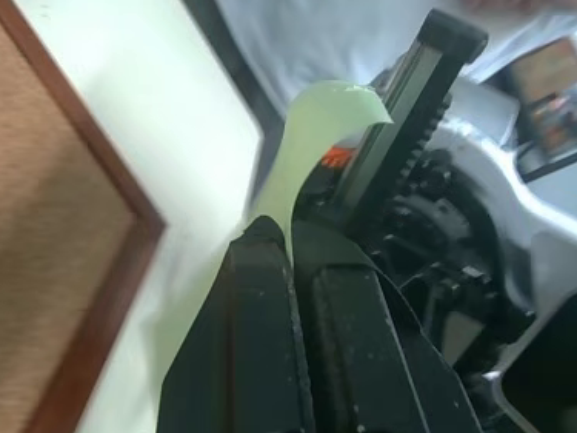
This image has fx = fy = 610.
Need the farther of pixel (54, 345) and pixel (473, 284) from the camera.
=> Pixel (54, 345)
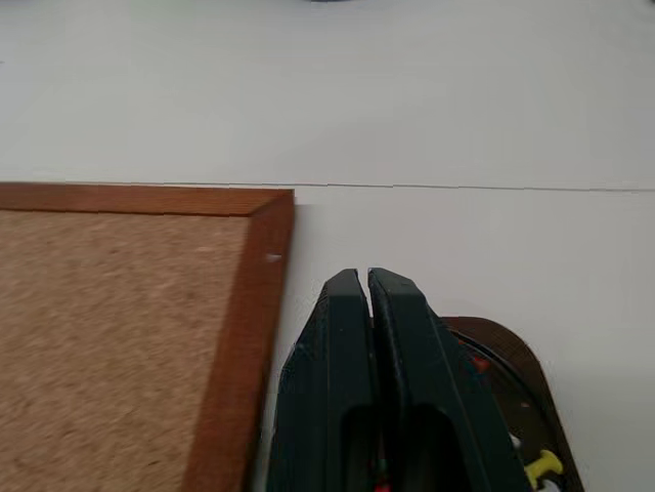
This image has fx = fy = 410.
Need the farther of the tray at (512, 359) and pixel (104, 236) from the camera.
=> Pixel (104, 236)
